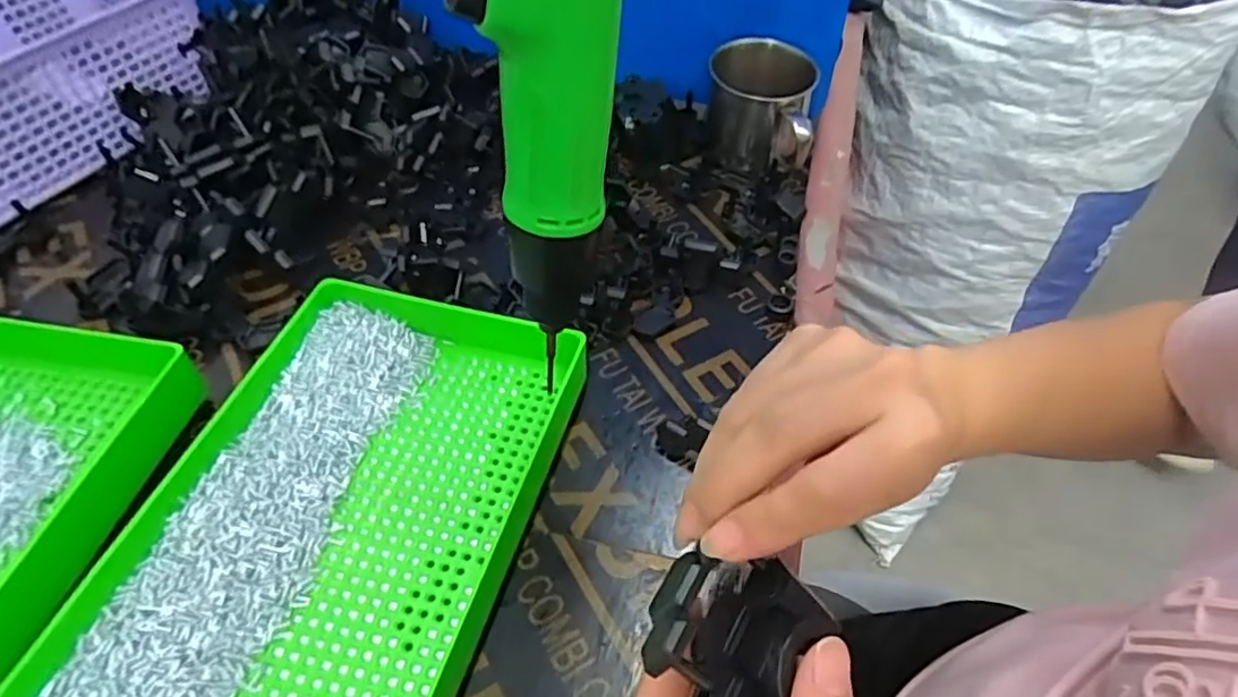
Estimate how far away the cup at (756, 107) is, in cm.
48.3
